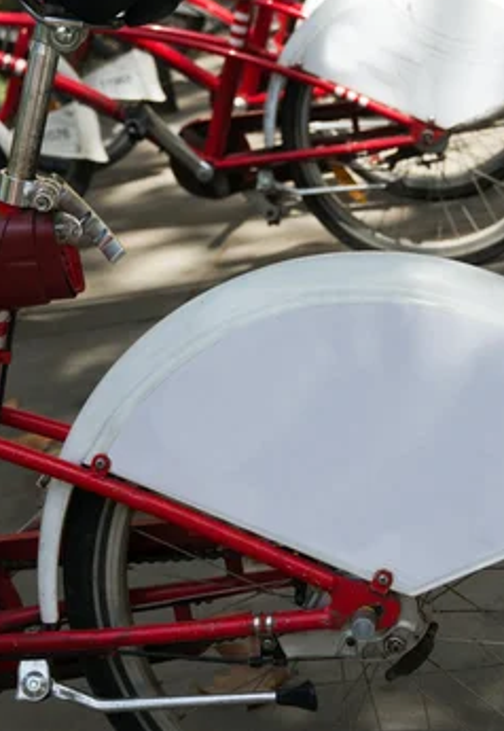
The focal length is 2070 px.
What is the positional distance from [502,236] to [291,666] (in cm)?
276

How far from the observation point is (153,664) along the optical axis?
3.24 m

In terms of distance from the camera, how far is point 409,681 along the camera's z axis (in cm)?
372

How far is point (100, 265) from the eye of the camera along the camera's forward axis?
22.4 feet

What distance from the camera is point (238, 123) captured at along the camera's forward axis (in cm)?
621

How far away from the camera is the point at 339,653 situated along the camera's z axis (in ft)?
10.1

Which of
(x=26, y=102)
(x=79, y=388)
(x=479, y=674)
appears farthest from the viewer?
(x=79, y=388)

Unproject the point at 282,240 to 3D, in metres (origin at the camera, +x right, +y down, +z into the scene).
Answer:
(0.10, -0.40, 6.55)

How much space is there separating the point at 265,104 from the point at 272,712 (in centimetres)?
268

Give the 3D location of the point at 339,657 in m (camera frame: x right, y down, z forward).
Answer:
(0.13, 0.44, 3.11)

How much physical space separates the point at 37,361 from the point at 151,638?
9.26 ft

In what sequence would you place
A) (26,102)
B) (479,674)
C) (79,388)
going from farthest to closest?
1. (79,388)
2. (479,674)
3. (26,102)

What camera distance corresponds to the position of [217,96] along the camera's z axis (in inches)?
244

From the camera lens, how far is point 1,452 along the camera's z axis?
3.11 m

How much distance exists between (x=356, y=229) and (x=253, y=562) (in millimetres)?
2981

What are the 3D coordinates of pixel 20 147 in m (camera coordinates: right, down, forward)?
(-0.34, -0.32, 3.03)

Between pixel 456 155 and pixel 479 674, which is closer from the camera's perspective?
pixel 479 674

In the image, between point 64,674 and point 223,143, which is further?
point 223,143

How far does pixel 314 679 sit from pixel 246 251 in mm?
3010

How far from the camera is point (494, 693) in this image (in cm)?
361

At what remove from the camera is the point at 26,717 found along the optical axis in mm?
3909

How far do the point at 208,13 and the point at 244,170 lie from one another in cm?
126

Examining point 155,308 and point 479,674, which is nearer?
point 479,674
